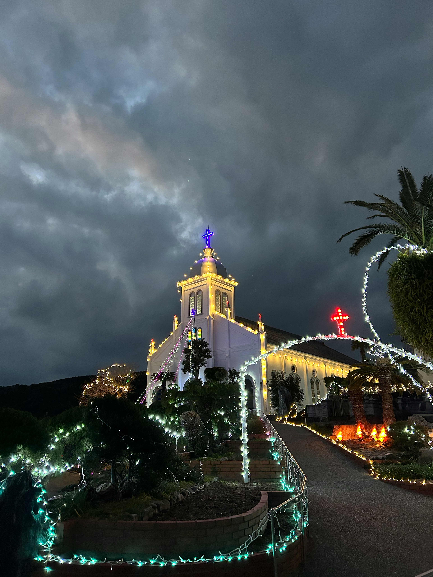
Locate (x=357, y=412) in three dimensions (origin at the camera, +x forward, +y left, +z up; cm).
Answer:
(2145, -777, -681)

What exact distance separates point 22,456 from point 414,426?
16124 millimetres

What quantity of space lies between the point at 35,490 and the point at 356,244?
10.9 metres

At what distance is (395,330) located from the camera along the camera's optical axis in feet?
34.3

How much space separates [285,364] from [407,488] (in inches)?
1144

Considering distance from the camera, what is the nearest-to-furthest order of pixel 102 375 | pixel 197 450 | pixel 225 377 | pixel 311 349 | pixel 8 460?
1. pixel 8 460
2. pixel 197 450
3. pixel 225 377
4. pixel 102 375
5. pixel 311 349

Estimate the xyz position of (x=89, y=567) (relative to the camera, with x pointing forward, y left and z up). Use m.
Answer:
(5.41, 1.76, -3.87)

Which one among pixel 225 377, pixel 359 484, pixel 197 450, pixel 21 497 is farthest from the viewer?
pixel 225 377

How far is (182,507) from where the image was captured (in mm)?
7660

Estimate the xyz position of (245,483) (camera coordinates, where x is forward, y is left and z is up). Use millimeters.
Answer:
(11055, -826, -5542)

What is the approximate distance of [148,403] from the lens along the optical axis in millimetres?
40781

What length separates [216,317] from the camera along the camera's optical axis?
1672 inches

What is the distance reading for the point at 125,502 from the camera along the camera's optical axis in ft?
22.8

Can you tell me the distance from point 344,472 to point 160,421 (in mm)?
7681

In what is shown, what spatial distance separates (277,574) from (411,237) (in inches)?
336

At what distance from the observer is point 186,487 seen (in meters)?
9.20

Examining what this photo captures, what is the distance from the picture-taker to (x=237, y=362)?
39.7 m

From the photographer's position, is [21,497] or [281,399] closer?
[21,497]

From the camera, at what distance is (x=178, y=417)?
51.8 ft

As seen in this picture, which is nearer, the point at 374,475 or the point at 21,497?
the point at 21,497

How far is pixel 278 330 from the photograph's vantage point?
55.2 m

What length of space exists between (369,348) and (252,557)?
21.2 metres

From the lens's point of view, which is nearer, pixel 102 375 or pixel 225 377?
pixel 225 377
